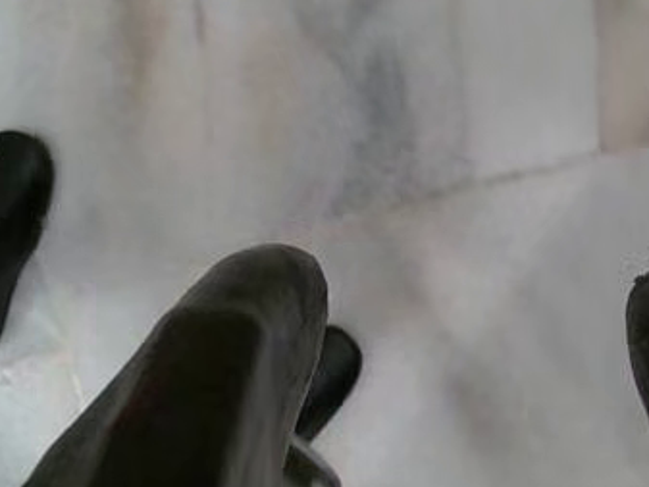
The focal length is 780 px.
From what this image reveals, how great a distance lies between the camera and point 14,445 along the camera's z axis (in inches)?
27.75

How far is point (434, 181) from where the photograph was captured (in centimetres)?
66.6

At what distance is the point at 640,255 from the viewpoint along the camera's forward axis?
65.4cm

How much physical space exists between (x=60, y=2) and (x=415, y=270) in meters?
0.38

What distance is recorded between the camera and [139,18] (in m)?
0.69

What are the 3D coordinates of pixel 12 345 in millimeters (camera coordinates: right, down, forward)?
(-269, 89, 702)

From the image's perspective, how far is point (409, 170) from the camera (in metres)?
0.67

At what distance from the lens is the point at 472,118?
0.66 m

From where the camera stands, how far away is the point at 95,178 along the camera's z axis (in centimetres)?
69.4

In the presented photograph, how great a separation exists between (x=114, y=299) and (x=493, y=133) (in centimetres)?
35.9

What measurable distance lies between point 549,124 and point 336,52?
195mm

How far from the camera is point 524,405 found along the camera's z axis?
0.67 m

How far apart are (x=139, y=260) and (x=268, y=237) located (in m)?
0.11

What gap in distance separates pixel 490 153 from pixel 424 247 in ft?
0.33

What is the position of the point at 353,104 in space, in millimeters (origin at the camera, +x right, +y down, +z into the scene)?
(26, -120, 671)

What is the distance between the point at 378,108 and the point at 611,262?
243mm

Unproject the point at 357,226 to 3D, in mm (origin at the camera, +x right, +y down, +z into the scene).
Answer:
(29, -15, 673)

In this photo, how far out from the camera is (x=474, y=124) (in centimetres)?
66.2
